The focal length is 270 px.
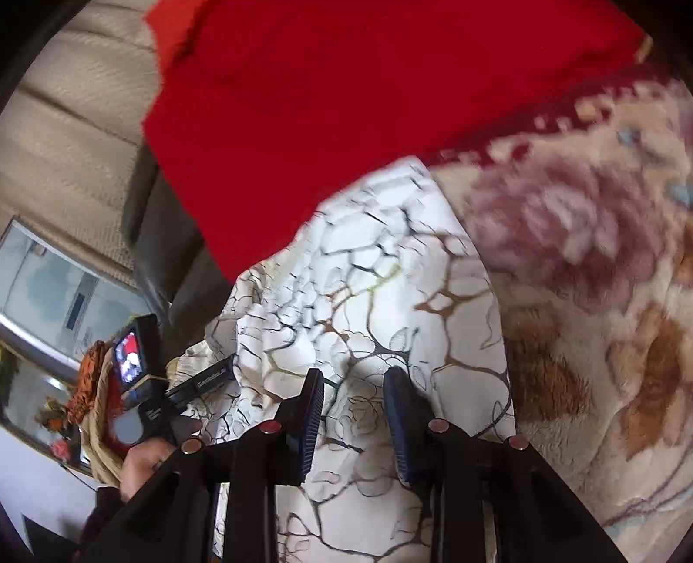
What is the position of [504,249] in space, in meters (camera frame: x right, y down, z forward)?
(0.088, -0.020, 0.130)

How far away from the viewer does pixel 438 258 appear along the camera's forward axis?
0.118 m

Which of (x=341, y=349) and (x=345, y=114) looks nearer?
(x=341, y=349)

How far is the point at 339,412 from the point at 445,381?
2.42 inches

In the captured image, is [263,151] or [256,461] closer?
[256,461]

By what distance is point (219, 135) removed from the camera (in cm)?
35.4

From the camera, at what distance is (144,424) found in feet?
0.535

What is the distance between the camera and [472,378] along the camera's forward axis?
8.7 centimetres

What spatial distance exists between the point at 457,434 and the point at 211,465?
0.252 feet

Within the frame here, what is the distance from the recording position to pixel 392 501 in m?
0.080

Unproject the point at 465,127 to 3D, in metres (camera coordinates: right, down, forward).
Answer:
(0.120, -0.161, 0.223)

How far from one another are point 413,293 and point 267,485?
9.6cm

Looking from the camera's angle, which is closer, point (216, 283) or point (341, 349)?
point (341, 349)

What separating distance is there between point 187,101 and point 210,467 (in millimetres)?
546

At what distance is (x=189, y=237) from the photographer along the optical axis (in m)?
0.518

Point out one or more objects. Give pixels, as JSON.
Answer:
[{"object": "curtain", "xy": [76, 128]}, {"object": "floral cover", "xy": [607, 303]}]

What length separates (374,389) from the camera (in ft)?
0.391

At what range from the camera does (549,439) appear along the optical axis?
6.8 cm
